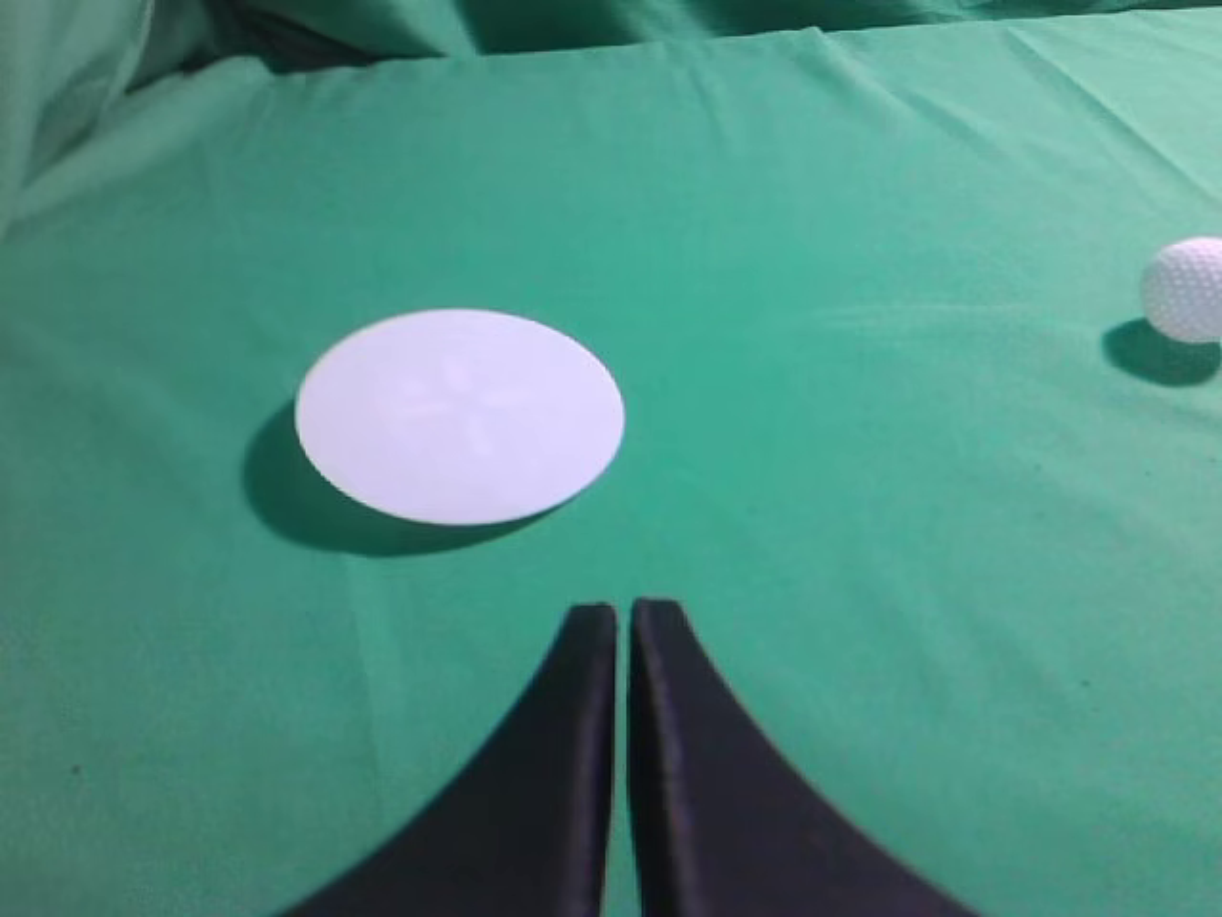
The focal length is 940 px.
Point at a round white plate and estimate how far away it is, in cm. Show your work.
Position in the image: (447, 415)
Edge pixels: (296, 417), (623, 417)
Apparent size = 623 − 296 = 327 px
Actual size ≈ 11.6 cm
Distance = focal length × actual size / apparent size = 940 × 11.6 / 327 = 33.3 cm
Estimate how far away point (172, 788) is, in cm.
23.9
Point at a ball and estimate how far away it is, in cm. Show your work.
Position in the image: (1180, 285)
Edge pixels: (1181, 241), (1181, 341)
Apparent size = 341 − 241 = 100 px
Actual size ≈ 3.6 cm
Distance = focal length × actual size / apparent size = 940 × 3.6 / 100 = 33.8 cm
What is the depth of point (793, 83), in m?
0.595
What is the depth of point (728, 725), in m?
0.087
